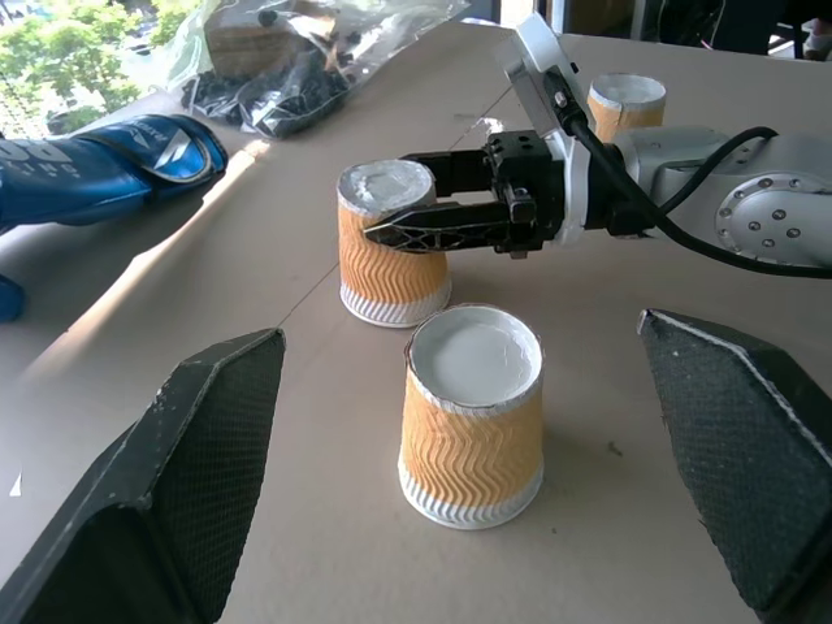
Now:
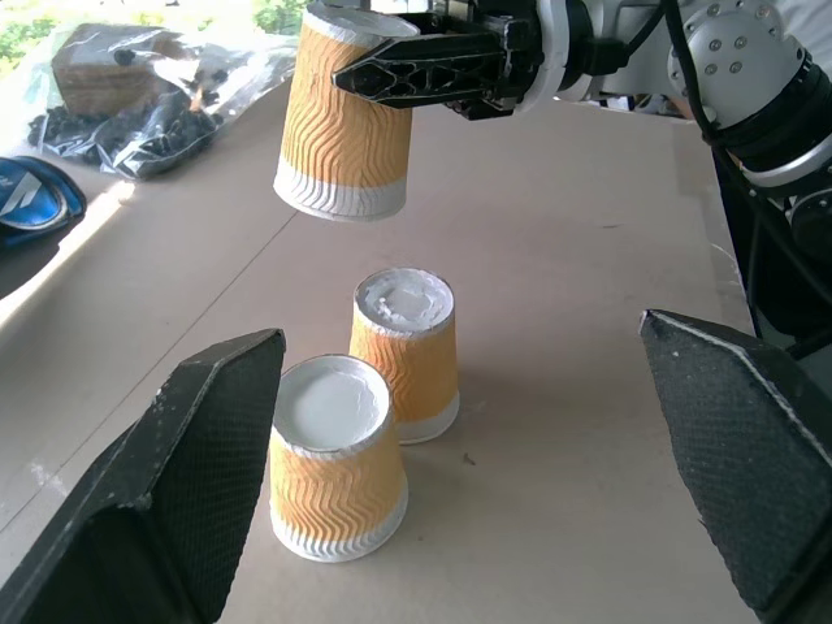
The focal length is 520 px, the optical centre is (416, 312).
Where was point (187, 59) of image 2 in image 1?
[325, 17]
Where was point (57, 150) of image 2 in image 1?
[205, 110]
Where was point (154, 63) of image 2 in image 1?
[294, 22]
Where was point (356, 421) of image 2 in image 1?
[505, 377]
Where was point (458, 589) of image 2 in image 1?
[604, 584]
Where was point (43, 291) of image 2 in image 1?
[188, 240]
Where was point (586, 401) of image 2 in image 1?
hidden
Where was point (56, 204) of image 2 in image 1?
[202, 160]
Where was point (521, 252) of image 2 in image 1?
hidden
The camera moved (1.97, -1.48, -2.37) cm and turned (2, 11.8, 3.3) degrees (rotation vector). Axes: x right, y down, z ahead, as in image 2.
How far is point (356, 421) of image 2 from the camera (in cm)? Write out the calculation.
In image 1: (505, 377)
Lens distortion: small
With the camera's turn undone = (505, 377) rotated by (-2, -11.8, -3.3) degrees = (401, 392)
Shift in x = 401 - 356 = 45 px
Pixels from centre = 401 - 416 = -15 px
Depth = (focal length × move right - pixels from centre × move ahead) / shift = (520 × 1.97 - (-15) × (-2.37)) / 45 = (1024.4 - 35.55) / 45 = 988.85 / 45 = 22.0 cm
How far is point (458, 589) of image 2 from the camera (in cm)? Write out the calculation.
In image 1: (604, 584)
Lens distortion: small
With the camera's turn undone = (604, 584) rotated by (-2, -11.8, -3.3) degrees = (507, 584)
Shift in x = 507 - 458 = 49 px
Pixels from centre = 507 - 416 = 91 px
Depth = (focal length × move right - pixels from centre × move ahead) / shift = (520 × 1.97 - 91 × (-2.37)) / 49 = (1024.4 - (-215.67)) / 49 = 1240.07 / 49 = 25.3 cm
